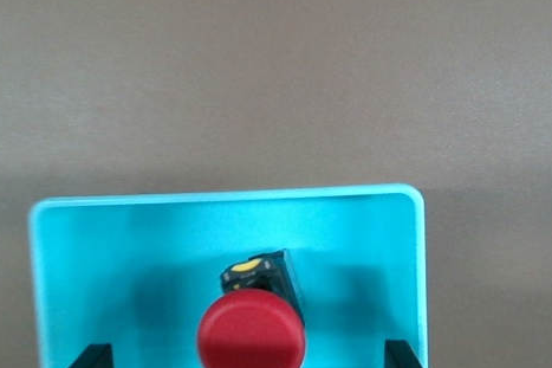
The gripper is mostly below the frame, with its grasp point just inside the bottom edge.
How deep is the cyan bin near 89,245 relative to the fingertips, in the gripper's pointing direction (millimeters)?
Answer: 36 mm
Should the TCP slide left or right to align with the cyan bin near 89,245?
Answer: Left
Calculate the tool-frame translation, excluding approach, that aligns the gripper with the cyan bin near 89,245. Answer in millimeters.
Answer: Left 73 mm, then up 30 mm
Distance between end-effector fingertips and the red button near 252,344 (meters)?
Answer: 0.006 m
